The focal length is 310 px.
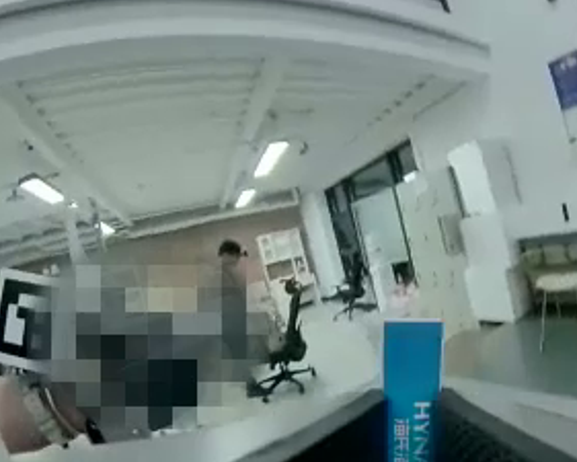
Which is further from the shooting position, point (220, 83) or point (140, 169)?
point (140, 169)

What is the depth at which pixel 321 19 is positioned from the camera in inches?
73.49

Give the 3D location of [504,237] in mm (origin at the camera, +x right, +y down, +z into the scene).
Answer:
(1704, 40, 2080)

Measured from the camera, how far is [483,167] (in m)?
2.250

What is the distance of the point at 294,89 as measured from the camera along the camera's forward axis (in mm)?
2939

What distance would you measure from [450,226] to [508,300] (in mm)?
872

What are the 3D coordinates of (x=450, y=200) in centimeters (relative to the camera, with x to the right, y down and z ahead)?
(149.2, -31.0, 263.4)

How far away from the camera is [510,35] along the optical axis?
2034 mm

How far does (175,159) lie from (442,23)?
3425mm

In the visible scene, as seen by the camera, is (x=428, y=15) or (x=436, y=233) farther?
(x=436, y=233)

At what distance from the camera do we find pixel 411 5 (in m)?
1.992

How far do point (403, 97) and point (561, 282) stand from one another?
2814 millimetres

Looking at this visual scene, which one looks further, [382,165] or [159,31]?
[382,165]

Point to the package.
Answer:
(407, 438)

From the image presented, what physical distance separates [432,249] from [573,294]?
1508 mm

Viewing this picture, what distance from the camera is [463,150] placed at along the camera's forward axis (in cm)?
245.2

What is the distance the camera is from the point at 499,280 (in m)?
2.172

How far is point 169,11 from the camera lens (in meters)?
1.621
